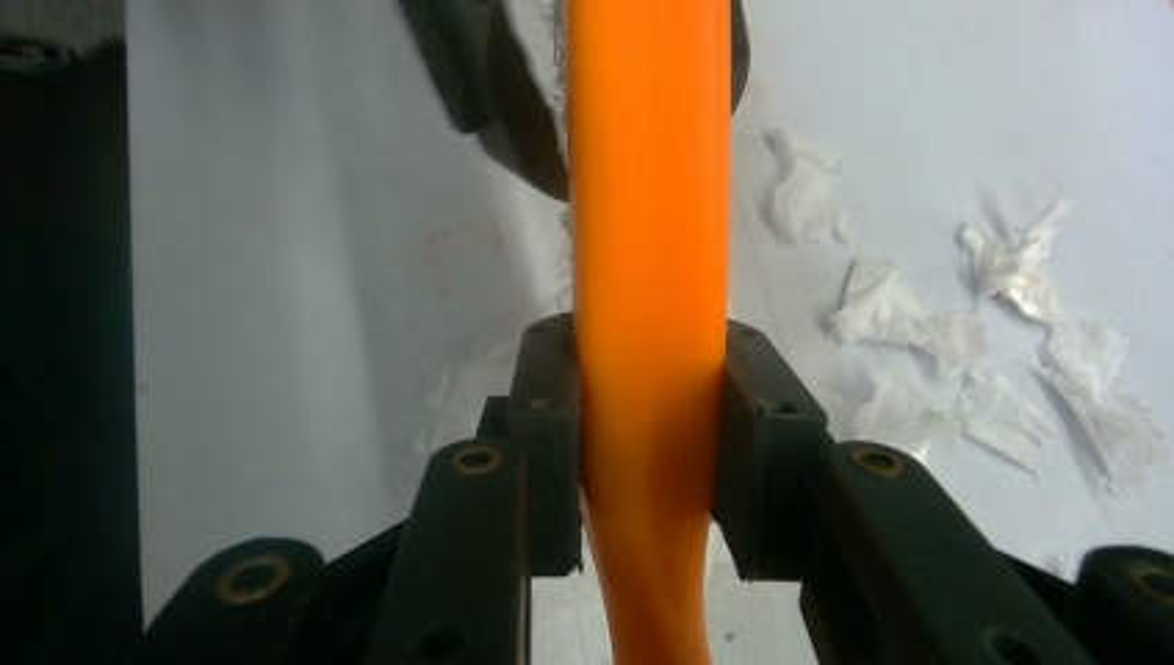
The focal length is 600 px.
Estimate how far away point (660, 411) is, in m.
0.086
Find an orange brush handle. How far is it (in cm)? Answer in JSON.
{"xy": [646, 48], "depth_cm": 7.5}
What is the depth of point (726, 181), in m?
0.082
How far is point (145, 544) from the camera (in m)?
0.156
